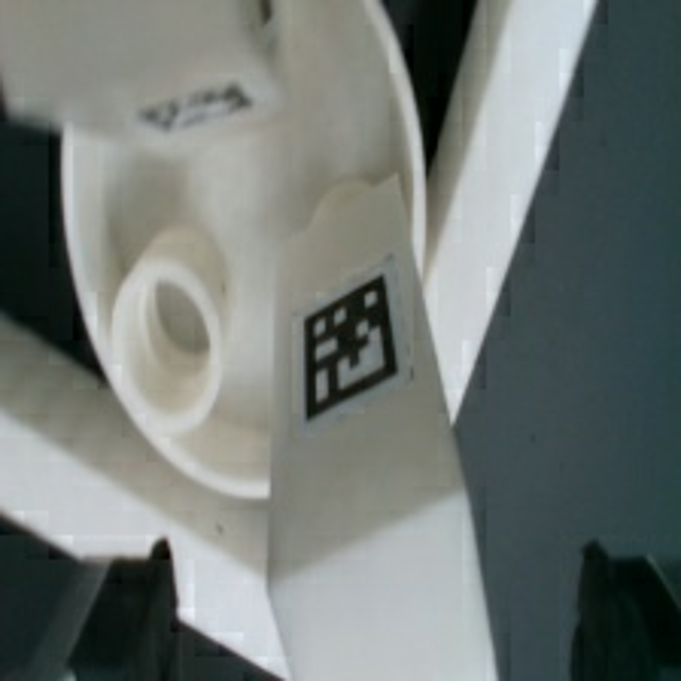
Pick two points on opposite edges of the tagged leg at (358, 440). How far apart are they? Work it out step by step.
Actual size ≈ 3.6 cm
Edge pixels: (273, 455), (447, 425)
Size in pixels = √((447 − 273)² + (455 − 425)²) = 177 px
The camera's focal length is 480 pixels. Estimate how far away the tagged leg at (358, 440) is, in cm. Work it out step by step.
Depth = focal length × actual size ÷ size in pixels = 480 × 3.6 ÷ 177 = 9.8 cm
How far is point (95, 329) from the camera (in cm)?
14.3
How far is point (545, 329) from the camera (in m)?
0.18
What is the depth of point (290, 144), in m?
0.15
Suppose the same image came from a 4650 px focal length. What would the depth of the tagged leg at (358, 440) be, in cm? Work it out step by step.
Depth = focal length × actual size ÷ size in pixels = 4650 × 3.6 ÷ 177 = 94.6 cm
